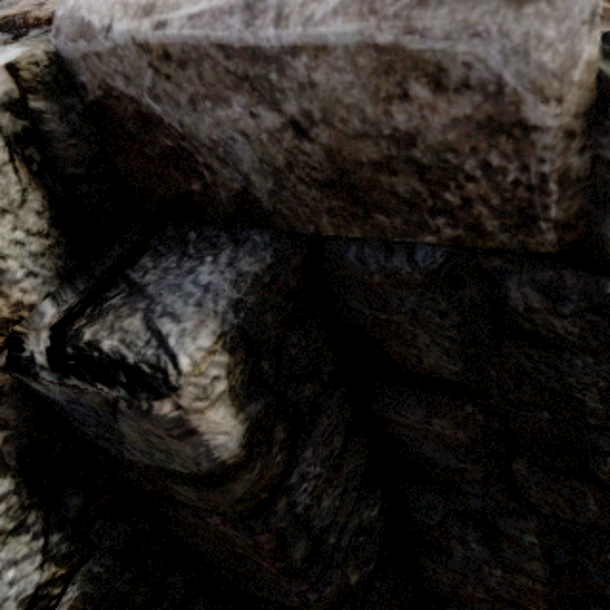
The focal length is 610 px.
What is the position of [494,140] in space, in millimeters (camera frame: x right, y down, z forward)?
(216, -188, 656)

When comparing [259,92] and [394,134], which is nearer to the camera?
[394,134]

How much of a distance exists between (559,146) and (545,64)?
0.10 meters

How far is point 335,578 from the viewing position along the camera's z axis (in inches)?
54.6

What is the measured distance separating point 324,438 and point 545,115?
781 millimetres

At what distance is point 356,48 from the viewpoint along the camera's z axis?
653 mm

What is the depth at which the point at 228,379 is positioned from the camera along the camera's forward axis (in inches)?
34.9

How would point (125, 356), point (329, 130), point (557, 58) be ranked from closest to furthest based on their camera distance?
1. point (557, 58)
2. point (329, 130)
3. point (125, 356)

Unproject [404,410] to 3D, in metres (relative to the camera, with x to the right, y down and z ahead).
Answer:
(0.22, 0.22, 1.31)

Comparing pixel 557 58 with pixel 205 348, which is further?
pixel 205 348

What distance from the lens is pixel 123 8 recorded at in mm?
802

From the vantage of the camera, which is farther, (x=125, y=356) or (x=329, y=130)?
(x=125, y=356)

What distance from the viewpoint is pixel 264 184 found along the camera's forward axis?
88 cm

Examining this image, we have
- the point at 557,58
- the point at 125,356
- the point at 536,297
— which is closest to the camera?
the point at 557,58

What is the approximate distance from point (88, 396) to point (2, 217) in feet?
0.89

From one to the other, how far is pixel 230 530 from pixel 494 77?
876 millimetres

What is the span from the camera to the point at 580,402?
1033mm

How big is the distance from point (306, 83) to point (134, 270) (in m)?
0.41

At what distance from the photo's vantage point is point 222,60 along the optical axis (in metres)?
0.75

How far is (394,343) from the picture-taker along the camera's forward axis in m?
1.14

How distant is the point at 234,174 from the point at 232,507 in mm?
524

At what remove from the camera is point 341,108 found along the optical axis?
0.72m

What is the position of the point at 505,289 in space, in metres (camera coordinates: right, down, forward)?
(0.31, -0.03, 0.91)
